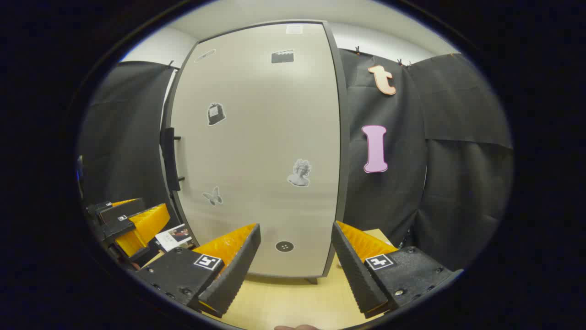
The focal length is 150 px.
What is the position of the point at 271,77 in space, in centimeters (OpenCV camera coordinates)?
(-4.3, -19.3, 22.4)

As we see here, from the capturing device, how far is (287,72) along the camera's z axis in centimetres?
22.1

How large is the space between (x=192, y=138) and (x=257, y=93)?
0.172 metres

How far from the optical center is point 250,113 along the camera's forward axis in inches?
9.45

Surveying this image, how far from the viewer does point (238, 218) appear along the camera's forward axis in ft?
0.920

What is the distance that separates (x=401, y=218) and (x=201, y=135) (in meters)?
1.193

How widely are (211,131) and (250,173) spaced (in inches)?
4.95

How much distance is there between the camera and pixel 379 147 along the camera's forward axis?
0.772m

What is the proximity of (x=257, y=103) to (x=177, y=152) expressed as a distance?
229mm

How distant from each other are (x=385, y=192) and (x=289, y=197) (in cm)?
79.3

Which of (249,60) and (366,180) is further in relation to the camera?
(366,180)

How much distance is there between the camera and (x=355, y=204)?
82.7 cm

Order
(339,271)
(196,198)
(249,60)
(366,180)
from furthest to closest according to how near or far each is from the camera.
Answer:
(366,180)
(339,271)
(196,198)
(249,60)

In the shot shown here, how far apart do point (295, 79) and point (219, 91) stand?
0.155 metres

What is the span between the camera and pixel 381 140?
764 mm

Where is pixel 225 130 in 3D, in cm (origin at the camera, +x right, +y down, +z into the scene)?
(-12.9, -8.1, 24.8)

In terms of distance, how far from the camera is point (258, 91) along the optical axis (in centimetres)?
23.1

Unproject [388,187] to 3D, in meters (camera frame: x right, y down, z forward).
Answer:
(0.592, 0.136, 0.785)

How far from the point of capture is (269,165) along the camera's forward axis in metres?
0.256

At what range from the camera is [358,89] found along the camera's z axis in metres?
0.744

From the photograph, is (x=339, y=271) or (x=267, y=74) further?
(x=339, y=271)

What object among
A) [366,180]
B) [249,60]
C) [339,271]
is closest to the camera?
[249,60]
